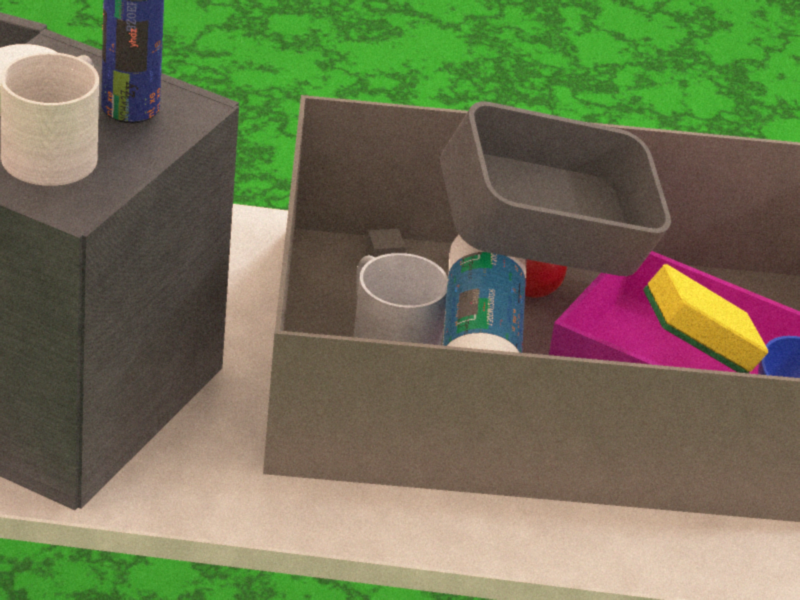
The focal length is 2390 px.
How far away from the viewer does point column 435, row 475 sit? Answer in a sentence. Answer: Point column 435, row 475 has a depth from the camera of 2.25 m.
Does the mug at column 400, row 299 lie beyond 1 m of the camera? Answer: Yes
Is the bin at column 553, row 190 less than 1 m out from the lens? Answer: No
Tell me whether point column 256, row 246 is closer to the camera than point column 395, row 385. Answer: No
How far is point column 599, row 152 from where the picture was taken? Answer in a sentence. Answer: Point column 599, row 152 is at a depth of 2.43 m.
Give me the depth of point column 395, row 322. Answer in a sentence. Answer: Measured from the camera, point column 395, row 322 is 2.33 m away.
